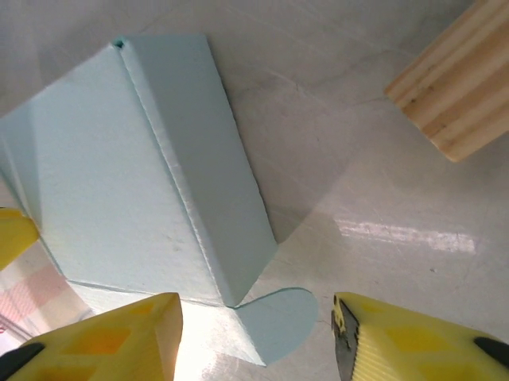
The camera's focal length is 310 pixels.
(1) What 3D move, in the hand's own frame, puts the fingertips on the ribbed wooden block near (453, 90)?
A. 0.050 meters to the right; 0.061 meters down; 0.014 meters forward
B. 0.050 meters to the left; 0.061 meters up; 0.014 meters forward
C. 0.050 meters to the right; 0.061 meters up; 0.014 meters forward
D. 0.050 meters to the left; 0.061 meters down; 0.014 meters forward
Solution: C
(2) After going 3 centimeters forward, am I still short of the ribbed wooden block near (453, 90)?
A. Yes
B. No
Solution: B
